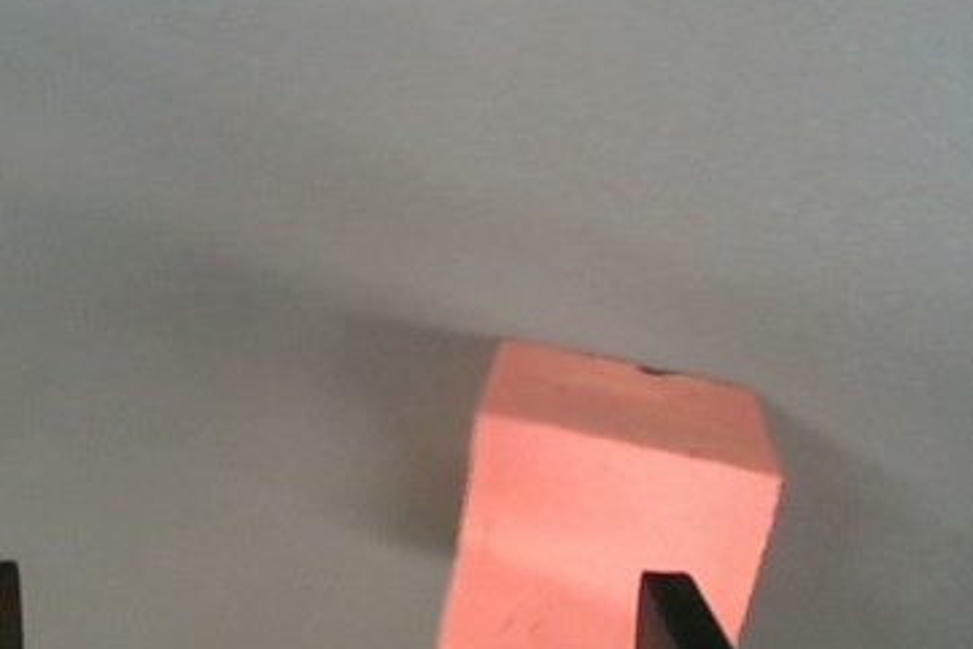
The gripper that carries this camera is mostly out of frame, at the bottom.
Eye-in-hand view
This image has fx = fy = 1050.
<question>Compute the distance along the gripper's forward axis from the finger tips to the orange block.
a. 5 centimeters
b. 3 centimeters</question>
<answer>a</answer>
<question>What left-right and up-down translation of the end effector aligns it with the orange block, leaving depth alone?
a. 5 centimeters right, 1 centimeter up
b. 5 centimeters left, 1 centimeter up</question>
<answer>a</answer>
